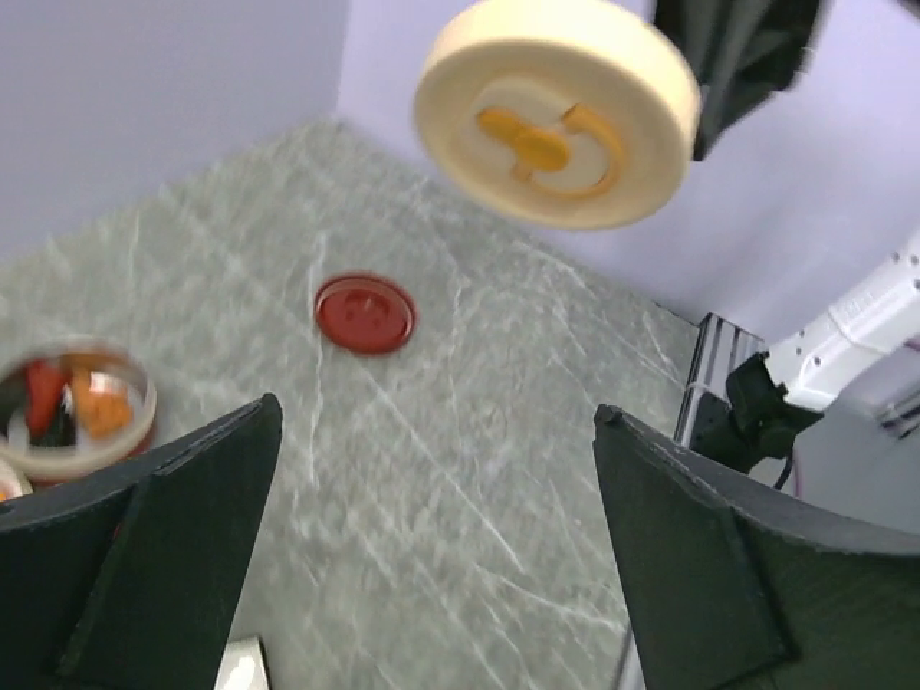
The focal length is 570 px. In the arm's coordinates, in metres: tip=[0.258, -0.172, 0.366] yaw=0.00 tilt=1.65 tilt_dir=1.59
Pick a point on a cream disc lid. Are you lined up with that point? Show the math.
Cream disc lid: at (557, 107)
Going straight down, the gripper lands: below the picture
Offset right in the picture ≈ 0.030 m
Offset up in the picture ≈ 0.115 m
Picture right, in the arm's axes = (cos(yaw), sin(yaw)) = (cos(0.00), sin(0.00)) = (1.000, 0.000)
Picture up, in the arm's axes = (-sin(yaw), cos(yaw)) = (0.000, 1.000)
Move = offset right × picture right + offset up × picture up = 0.030 × (1.000, 0.000) + 0.115 × (0.000, 1.000) = (0.030, 0.115) m
Goal = tip + move = (0.258, -0.172) + (0.030, 0.115) = (0.288, -0.057) m
Distance to move = √(0.030² + 0.115²) = 0.119 m
Lined up (within 0.02 m)? 0.119 ≥ 0.02, so no
